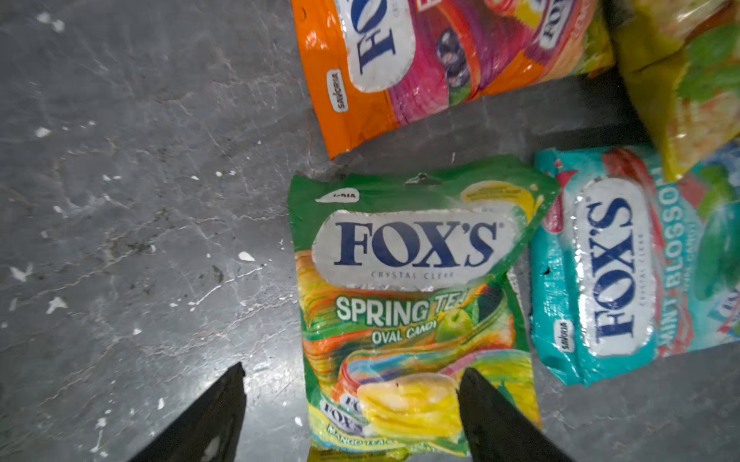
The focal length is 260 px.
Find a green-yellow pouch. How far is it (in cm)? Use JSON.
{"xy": [413, 299], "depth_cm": 11.7}
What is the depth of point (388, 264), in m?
0.116
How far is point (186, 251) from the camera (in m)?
0.151
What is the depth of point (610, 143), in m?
0.161
